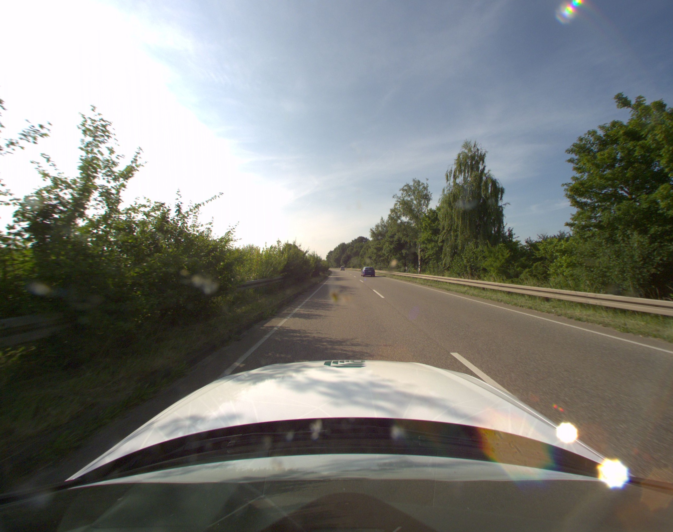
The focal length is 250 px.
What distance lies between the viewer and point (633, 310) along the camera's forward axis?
19.8 feet

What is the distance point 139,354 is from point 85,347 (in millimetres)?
615

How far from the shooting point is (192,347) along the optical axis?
14.1 feet

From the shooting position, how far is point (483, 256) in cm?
1959

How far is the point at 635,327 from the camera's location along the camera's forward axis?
5.51 m

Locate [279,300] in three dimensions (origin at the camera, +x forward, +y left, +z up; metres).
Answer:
(10.13, 2.48, -1.44)

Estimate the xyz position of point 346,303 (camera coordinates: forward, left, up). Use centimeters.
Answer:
(1052, -24, -158)

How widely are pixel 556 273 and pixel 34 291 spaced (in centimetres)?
1582

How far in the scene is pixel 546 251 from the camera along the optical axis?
44.5 feet

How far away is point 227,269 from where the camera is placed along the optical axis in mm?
5960

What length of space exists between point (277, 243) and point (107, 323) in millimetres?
13201

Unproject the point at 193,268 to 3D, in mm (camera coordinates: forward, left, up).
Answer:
(5223, 3062, -86)

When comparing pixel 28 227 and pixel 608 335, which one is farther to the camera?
pixel 608 335

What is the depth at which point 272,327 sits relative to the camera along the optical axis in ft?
21.2

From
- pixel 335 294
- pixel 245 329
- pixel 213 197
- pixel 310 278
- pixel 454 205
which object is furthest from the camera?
pixel 310 278

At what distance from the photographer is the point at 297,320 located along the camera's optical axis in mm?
7290

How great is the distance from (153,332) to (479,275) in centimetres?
2063

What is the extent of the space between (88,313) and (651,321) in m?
10.5

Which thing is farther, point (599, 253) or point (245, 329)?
point (599, 253)

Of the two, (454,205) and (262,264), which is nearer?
(262,264)

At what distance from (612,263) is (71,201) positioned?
14506 millimetres

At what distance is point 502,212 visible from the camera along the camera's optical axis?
19779mm

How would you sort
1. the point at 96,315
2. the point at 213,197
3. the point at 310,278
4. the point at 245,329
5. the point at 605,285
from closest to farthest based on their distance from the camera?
the point at 96,315 < the point at 213,197 < the point at 245,329 < the point at 605,285 < the point at 310,278
